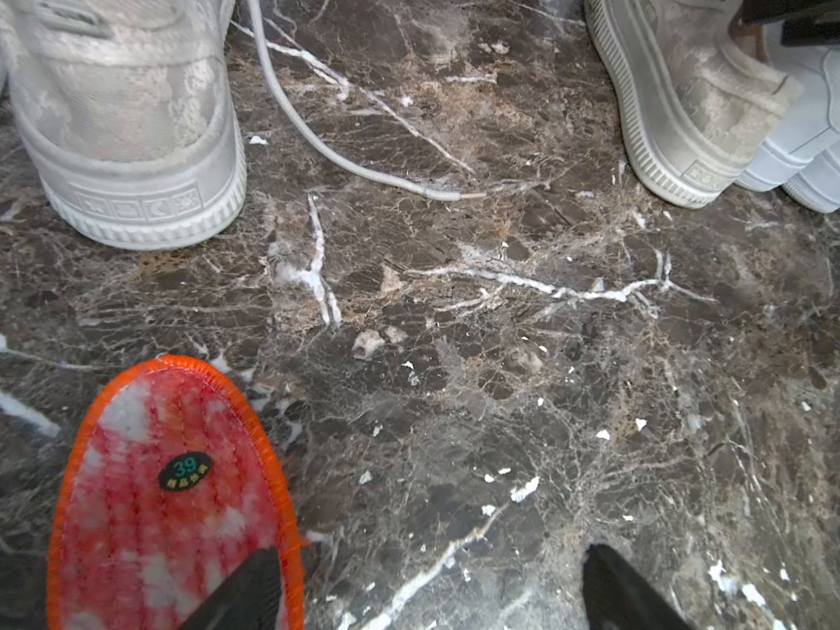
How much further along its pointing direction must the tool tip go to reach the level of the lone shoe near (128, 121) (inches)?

3.4 inches.

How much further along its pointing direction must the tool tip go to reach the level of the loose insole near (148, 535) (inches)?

1.2 inches.

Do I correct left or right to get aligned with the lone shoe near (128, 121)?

Left.

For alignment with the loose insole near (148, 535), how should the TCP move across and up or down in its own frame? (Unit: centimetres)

Left: 9.6 centimetres, then down: 3.0 centimetres.

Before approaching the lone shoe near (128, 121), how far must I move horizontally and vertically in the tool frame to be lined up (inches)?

Left: 3.9 inches, then up: 3.5 inches.

